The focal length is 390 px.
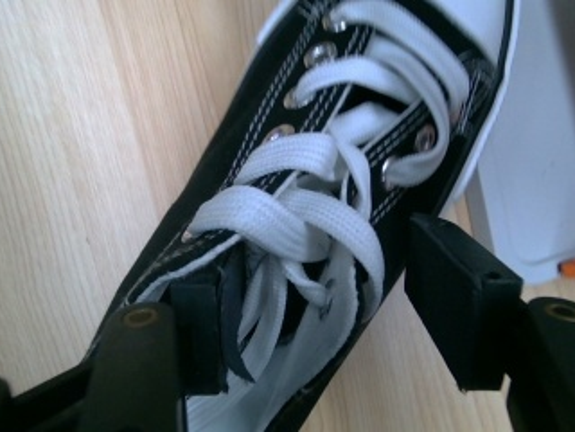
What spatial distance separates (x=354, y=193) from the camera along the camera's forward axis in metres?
0.095

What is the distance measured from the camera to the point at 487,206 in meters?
0.171

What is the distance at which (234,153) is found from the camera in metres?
0.096

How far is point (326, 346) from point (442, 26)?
93 mm

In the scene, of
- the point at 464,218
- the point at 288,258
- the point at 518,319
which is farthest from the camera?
the point at 464,218

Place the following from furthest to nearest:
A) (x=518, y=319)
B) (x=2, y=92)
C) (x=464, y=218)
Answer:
(x=464, y=218)
(x=2, y=92)
(x=518, y=319)

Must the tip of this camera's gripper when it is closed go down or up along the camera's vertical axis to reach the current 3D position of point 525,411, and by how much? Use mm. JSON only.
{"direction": "down", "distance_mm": 26}

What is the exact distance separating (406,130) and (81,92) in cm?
12.3

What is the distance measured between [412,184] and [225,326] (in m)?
0.056

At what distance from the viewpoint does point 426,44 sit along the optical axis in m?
0.094

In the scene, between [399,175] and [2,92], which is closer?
[399,175]

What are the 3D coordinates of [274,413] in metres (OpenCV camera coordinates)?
(-0.003, 0.051, 0.100)

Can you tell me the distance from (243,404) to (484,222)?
0.131m

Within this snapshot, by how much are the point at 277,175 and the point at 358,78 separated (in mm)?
30

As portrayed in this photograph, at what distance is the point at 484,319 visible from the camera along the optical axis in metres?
0.069

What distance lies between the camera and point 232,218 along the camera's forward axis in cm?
8.3

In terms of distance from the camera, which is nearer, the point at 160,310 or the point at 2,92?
the point at 160,310

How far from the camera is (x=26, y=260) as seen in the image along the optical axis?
0.489 feet

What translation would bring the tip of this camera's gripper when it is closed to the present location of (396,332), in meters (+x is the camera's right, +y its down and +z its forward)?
(0.040, 0.047, 0.068)

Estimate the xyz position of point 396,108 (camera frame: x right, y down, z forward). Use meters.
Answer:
(0.027, -0.026, 0.095)

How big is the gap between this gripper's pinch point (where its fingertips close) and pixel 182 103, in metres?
0.086

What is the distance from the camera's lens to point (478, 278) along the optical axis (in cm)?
6.9

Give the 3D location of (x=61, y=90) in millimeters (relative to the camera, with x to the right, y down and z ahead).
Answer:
(-85, -47, 148)

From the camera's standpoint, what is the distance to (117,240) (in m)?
0.155

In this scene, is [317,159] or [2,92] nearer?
[317,159]

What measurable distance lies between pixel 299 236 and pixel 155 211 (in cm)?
8.9

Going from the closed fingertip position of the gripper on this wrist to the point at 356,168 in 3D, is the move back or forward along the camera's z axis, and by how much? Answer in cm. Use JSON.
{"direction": "back", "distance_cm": 1.9}
